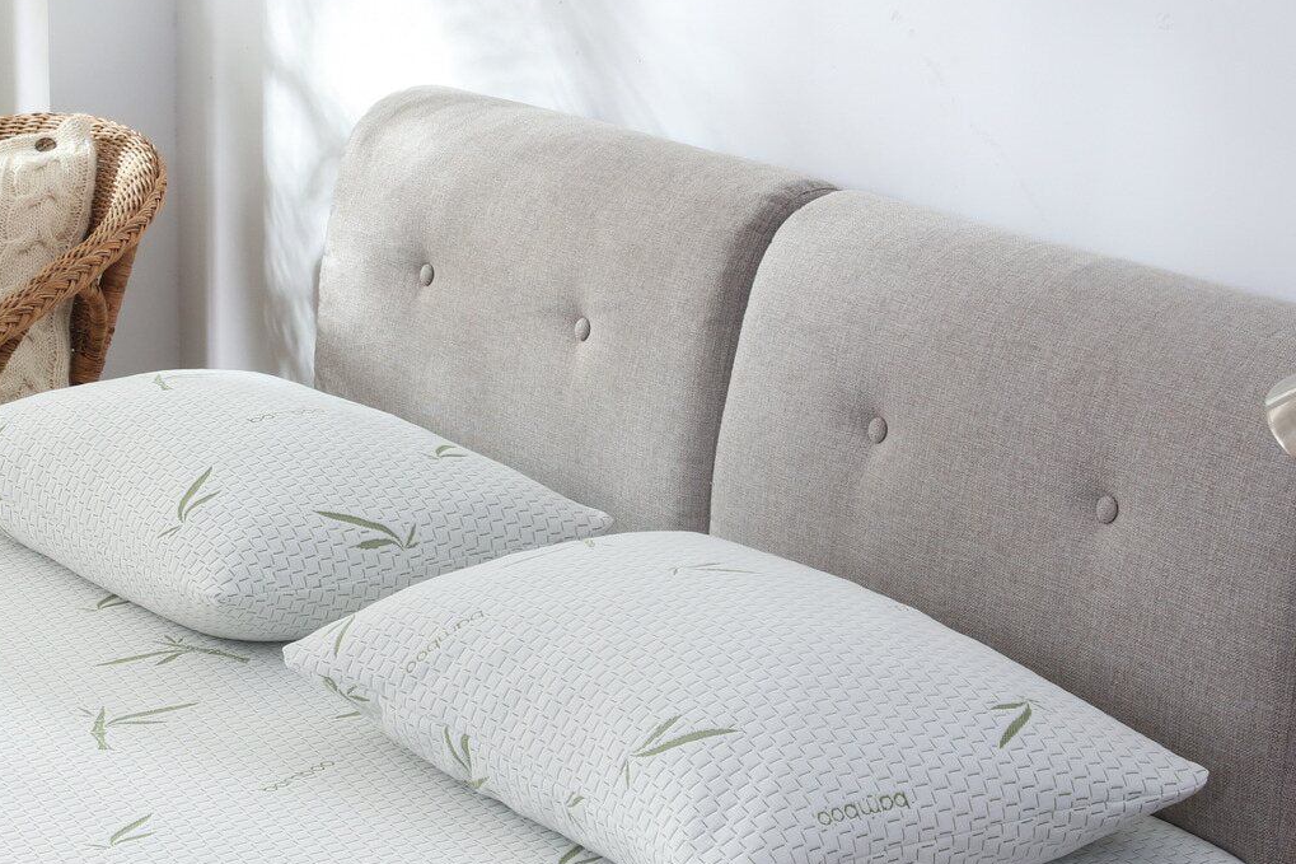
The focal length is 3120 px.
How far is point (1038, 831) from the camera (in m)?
2.294
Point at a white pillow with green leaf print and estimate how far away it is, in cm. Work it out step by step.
Position in the image: (744, 723)
Edges: (294, 647), (1179, 799)
Apparent span = √((1179 − 294)² + (799 − 647)²) = 898 px
Physical span ≈ 67.2 cm
Distance from the camera = focal length × physical span ÷ apparent span = 3120 × 67.2 ÷ 898 = 233.5 cm
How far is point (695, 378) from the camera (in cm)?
285.9
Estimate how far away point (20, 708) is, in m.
2.597
